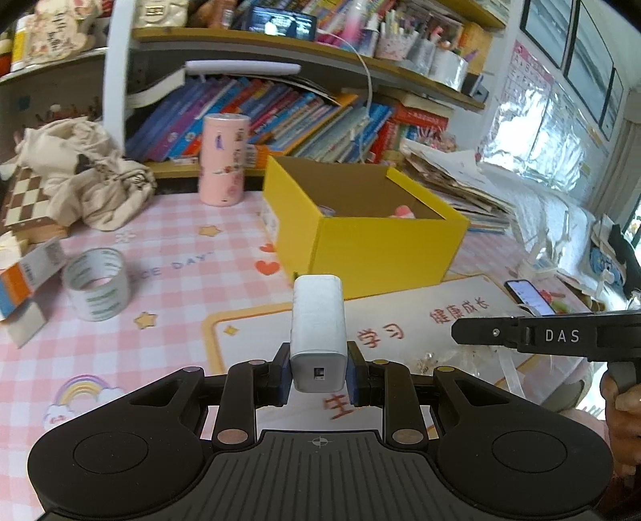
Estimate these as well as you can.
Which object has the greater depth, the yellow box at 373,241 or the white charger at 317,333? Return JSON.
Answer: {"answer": "yellow box"}
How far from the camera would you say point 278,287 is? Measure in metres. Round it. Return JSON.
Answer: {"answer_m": 0.37}
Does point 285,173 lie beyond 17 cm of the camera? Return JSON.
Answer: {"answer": true}
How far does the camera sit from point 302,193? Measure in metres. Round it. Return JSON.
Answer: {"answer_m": 0.33}
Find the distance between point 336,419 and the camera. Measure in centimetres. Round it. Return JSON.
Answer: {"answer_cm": 25}
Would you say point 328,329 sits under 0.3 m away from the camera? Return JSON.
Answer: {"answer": true}
